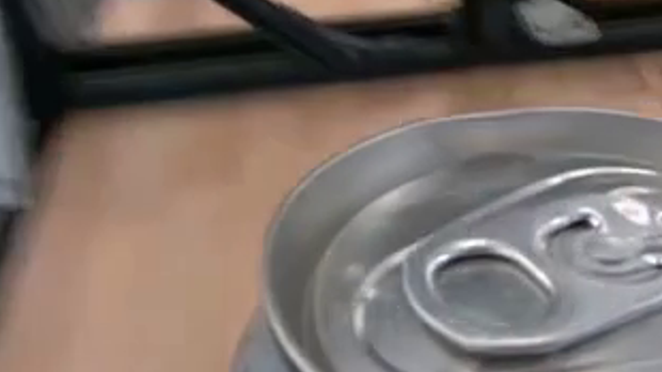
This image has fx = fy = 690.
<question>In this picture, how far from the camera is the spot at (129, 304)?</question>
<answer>approximately 44.7 centimeters</answer>
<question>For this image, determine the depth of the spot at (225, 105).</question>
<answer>approximately 59.5 centimeters</answer>
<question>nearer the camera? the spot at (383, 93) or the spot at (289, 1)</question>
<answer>the spot at (383, 93)</answer>
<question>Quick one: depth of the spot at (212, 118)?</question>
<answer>approximately 58.4 centimeters</answer>
